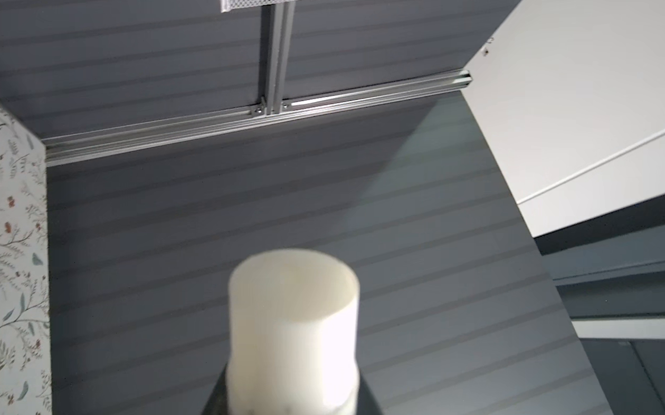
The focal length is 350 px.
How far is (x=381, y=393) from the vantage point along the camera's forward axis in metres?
0.662

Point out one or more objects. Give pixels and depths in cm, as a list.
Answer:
- white tube (292, 327): 5.9 cm

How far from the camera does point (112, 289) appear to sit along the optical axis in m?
0.611

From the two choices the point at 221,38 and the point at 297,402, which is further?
the point at 221,38

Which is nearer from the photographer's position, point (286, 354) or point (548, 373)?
point (286, 354)

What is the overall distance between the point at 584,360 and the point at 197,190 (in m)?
0.802

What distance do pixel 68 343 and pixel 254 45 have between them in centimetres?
57.5

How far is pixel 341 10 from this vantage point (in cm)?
56.9

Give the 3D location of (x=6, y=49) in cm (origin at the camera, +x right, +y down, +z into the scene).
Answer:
(-45.6, -20.7, 42.9)

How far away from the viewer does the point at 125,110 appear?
62.6 cm

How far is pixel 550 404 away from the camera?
2.357 ft

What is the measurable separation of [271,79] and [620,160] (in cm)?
182.9

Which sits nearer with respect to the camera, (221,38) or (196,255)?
(221,38)

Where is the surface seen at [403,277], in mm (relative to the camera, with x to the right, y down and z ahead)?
(133, 124, 729)

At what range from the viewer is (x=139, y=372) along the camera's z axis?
23.09 inches

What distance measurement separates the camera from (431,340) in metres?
0.706

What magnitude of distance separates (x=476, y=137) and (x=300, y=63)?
45.2cm

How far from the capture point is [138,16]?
0.454 m
